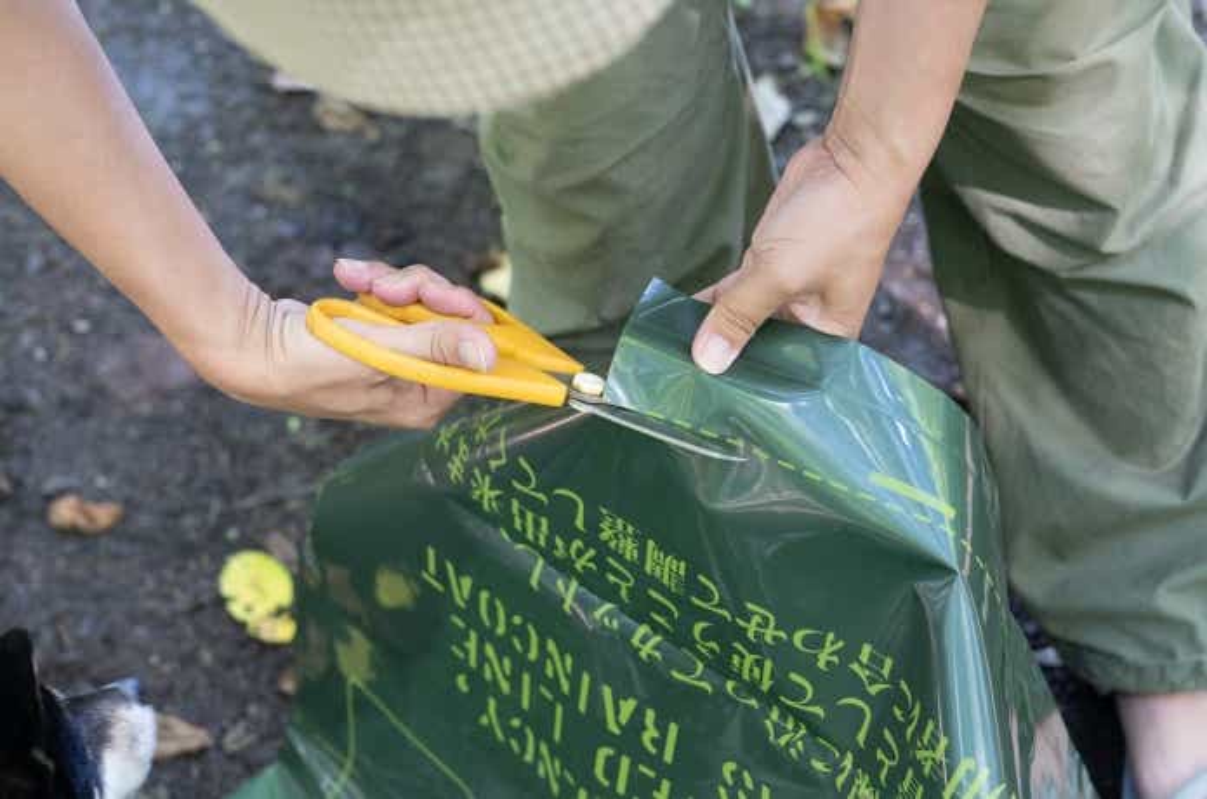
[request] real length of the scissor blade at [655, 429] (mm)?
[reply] ~77 mm
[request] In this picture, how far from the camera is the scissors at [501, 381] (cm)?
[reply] ~86.8 cm
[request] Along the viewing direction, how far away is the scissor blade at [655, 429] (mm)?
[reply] ~876 mm
